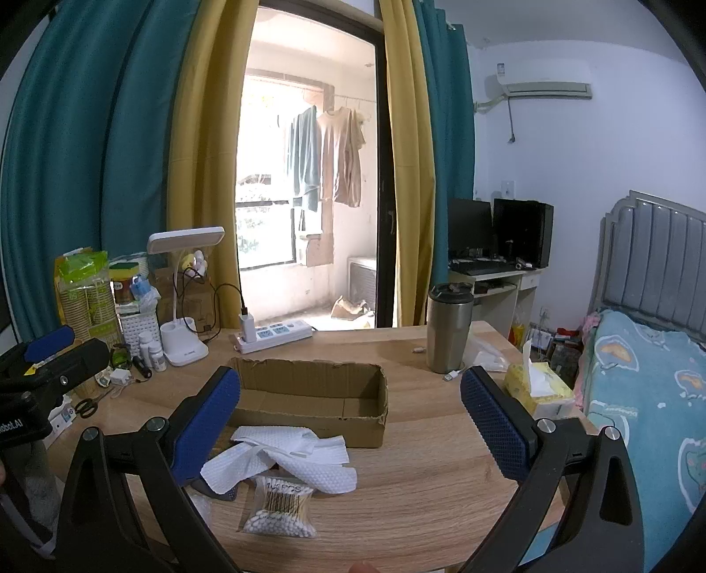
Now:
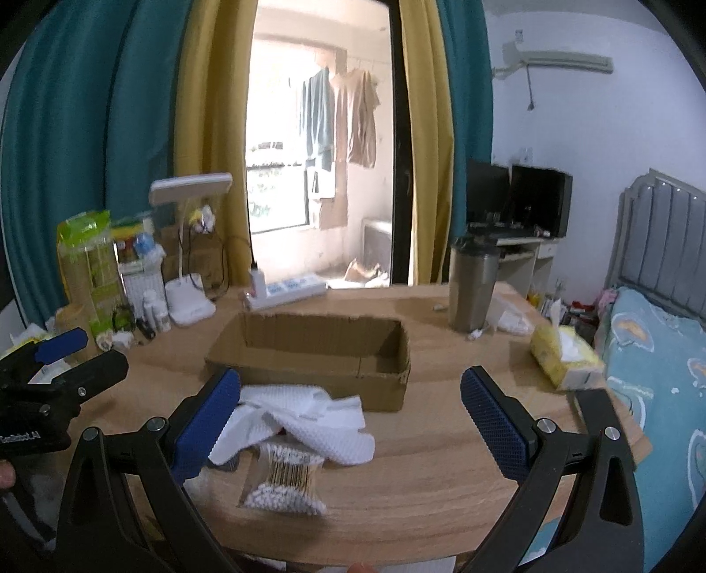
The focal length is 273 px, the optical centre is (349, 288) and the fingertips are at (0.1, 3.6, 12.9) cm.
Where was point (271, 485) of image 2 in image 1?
[267, 511]
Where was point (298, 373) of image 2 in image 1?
[288, 415]
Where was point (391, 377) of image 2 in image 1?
[370, 419]
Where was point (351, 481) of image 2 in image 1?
[337, 509]
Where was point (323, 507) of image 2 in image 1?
[313, 531]
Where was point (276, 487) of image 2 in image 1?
[272, 513]
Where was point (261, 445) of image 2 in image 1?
[257, 478]
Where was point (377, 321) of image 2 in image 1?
[359, 367]
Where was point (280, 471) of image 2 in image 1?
[275, 500]
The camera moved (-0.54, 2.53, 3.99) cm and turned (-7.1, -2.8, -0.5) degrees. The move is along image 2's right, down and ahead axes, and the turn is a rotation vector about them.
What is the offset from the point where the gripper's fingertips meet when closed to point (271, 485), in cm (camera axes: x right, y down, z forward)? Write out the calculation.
Same point in image 1: (267, 511)
Lens distortion: too large to triangulate
Depth by eye ≈ 18.9 cm
Right of the camera ≈ -7.0 cm
Down from the camera ≈ 17.6 cm
From the fingertips = (right, down, depth) − fingertips = (-7.0, 17.6, 18.9) − (0.1, 3.6, 12.9) = (-7.1, 14.0, 6.0) cm
If I closed now, would that point be between the fingertips? no
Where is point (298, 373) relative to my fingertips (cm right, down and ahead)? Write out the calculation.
Same point in image 1: (288, 415)
Lens distortion: small
Corrected for the turn = (288, 415) rotated by (7.1, 2.8, 0.5) degrees = (304, 374)
Parallax in x = 304 − 298 = 6 px, too small to triangulate
Depth by eye ≈ 28.8 cm
Right of the camera ≈ -5.6 cm
Down from the camera ≈ 9.4 cm
From the fingertips = (right, down, depth) − fingertips = (-5.6, 9.4, 28.8) − (0.1, 3.6, 12.9) = (-5.7, 5.8, 15.9) cm
If I closed now, would that point be between the fingertips? no
